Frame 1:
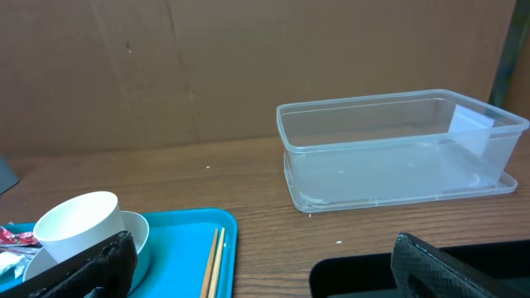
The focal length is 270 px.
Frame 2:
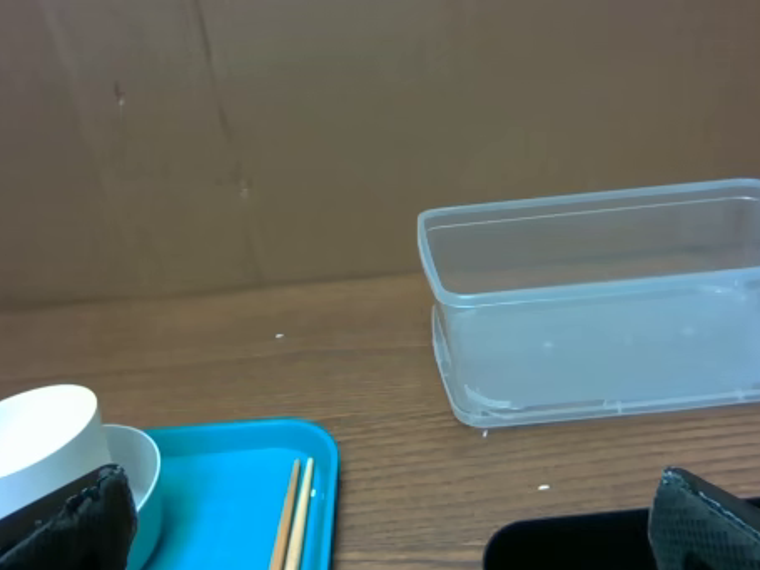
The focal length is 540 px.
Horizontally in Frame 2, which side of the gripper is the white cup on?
left
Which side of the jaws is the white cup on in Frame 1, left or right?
left
